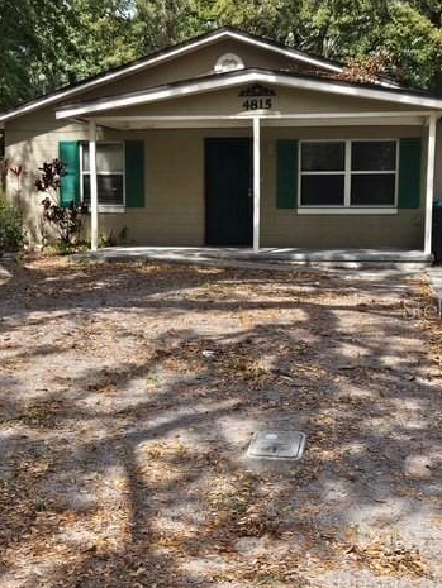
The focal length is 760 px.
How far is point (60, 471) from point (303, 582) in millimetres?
1624

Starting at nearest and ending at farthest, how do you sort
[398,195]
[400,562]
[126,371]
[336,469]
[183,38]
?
[400,562], [336,469], [126,371], [398,195], [183,38]

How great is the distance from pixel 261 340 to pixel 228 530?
12.2 ft

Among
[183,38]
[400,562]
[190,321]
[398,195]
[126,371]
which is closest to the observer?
[400,562]

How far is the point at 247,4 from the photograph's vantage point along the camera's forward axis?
2593cm

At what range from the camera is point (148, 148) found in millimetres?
15366

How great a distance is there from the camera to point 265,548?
313 centimetres

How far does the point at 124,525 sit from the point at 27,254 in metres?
12.2

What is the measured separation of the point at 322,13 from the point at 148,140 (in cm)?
1276

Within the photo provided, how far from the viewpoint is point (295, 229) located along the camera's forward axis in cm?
1487

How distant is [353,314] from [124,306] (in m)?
2.62

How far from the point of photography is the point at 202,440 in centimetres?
443

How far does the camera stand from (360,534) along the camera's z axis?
3.25 meters

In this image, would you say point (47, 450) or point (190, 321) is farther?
point (190, 321)

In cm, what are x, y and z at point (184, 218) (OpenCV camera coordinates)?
(-74, -153, 1540)

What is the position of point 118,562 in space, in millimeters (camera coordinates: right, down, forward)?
(-410, 1073, 3021)

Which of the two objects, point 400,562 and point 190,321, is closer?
point 400,562

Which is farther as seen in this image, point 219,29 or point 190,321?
point 219,29

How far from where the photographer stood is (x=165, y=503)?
11.7ft

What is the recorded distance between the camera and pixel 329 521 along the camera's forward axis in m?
3.38

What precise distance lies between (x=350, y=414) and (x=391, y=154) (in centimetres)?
1045

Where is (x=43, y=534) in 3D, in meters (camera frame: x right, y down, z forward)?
(-0.77, 1.04, 3.27)

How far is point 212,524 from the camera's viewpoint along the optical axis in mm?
3366
